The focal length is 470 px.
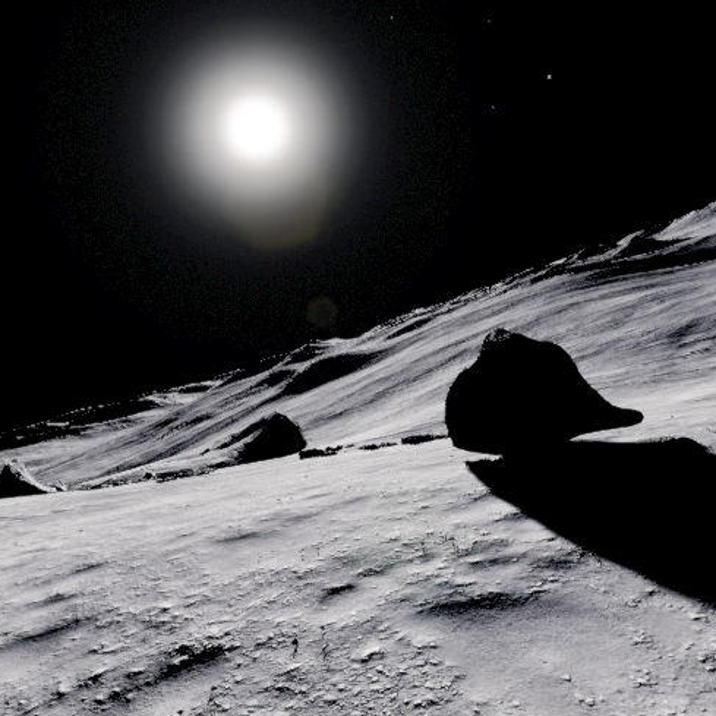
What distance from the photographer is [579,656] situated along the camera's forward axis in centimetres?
294

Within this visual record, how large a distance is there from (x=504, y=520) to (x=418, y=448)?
808 centimetres

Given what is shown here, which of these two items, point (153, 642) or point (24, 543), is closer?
point (153, 642)

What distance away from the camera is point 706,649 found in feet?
9.22

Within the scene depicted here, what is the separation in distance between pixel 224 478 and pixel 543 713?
15.0 m

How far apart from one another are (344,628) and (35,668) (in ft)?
9.40

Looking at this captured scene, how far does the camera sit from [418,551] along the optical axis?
4.99 meters

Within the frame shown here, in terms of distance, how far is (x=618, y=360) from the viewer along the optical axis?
35.7 meters

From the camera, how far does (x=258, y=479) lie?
1303cm

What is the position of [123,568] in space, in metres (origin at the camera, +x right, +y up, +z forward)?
(-3.29, -2.98, 6.41)

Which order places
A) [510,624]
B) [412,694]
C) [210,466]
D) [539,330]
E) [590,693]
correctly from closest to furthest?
[590,693]
[412,694]
[510,624]
[210,466]
[539,330]

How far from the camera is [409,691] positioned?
2920 mm

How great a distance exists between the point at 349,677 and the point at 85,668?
2.44m

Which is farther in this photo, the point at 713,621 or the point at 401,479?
the point at 401,479

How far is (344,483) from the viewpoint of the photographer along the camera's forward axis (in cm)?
918

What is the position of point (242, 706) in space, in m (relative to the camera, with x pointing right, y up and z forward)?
(-0.78, -2.34, 3.07)

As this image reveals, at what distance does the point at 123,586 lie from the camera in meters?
5.72

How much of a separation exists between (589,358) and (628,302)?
30972mm

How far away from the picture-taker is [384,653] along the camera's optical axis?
3332 mm

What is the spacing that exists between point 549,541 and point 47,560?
8.00 metres

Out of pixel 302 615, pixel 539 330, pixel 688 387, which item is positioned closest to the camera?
pixel 302 615

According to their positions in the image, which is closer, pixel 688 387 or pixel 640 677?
pixel 640 677

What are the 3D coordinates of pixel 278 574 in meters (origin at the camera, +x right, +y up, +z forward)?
(-0.88, -2.41, 5.11)
